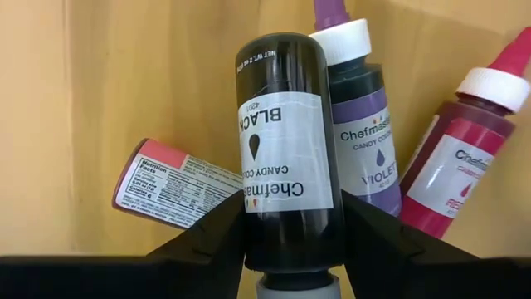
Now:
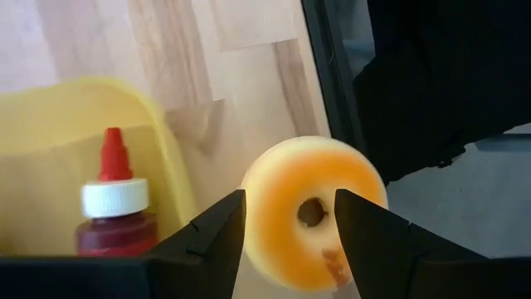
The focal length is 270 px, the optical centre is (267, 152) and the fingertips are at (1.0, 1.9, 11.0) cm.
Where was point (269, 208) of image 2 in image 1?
out of view
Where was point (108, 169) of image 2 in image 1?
[513, 63]
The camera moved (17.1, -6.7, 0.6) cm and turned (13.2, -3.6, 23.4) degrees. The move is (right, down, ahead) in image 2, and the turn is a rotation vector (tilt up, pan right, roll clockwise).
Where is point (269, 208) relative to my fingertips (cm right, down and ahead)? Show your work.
Same point in image 1: out of view, so can't triangulate
Depth ≈ 12.8 cm
Right of the camera = (x − centre x) × depth ÷ focal length = (269 − 267) × 12.8 ÷ 270 = 0.1 cm
Down from the camera = (y − centre y) × depth ÷ focal length = (208 − 152) × 12.8 ÷ 270 = 2.7 cm
From the fingertips = (right, down, depth) − fingertips = (0.1, 2.7, 12.8) − (1.0, 1.9, 11.0) = (-0.9, 0.8, 1.8) cm
Would closing now pinch that exact spot? maybe
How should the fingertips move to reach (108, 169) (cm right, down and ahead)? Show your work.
Same point in image 1: (513, 63)
Lens distortion: small
Corrected for the turn = (513, 63) rotated by (-13.2, 3.6, -23.4) degrees = (479, 35)
Parallax in x = 479 − 108 = 371 px
Pixels from centre = 479 − 267 = 212 px
Depth = (focal length × move right − pixels from centre × move ahead) ÷ parallax = (270 × 17.1 − 212 × 0.6) ÷ 371 = (4617 − 127.2) ÷ 371 = 4489.8 ÷ 371 = 12.1 cm
Right of the camera = (x − centre x) × depth ÷ focal length = (108 − 267) × 12.1 ÷ 270 = -7.1 cm
Down from the camera = (y − centre y) × depth ÷ focal length = (169 − 152) × 12.1 ÷ 270 = 0.8 cm
From the fingertips = (right, down, depth) − fingertips = (-7.1, 0.8, 12.1) − (1.0, 1.9, 11.0) = (-8.1, -1.1, 1.1) cm
Would closing now pinch that exact spot? no
